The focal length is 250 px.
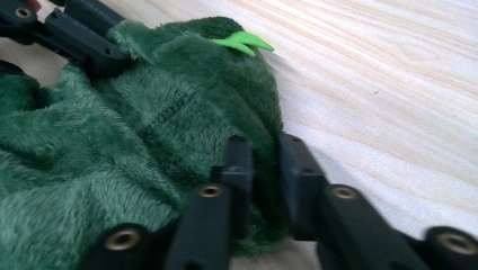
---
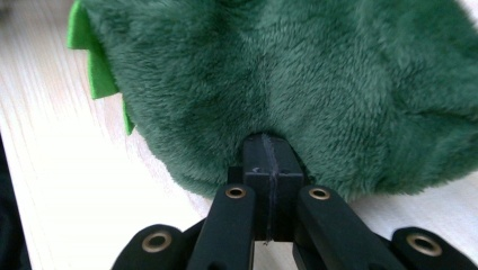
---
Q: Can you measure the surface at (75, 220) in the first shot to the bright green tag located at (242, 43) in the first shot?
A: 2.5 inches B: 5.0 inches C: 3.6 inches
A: C
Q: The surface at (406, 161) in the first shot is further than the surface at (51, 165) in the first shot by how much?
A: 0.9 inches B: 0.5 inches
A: A
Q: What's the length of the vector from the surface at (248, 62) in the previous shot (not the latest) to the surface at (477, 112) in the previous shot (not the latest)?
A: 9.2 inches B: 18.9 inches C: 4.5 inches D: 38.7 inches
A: C
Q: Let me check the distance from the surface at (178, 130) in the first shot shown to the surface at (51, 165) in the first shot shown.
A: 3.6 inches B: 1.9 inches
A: B
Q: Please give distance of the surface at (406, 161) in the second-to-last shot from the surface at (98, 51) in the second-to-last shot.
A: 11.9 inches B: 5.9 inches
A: B
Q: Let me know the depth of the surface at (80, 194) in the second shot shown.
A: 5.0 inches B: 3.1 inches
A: A
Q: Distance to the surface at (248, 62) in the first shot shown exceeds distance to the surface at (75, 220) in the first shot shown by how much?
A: 1.0 inches
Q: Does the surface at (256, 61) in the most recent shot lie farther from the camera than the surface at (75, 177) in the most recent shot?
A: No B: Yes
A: A
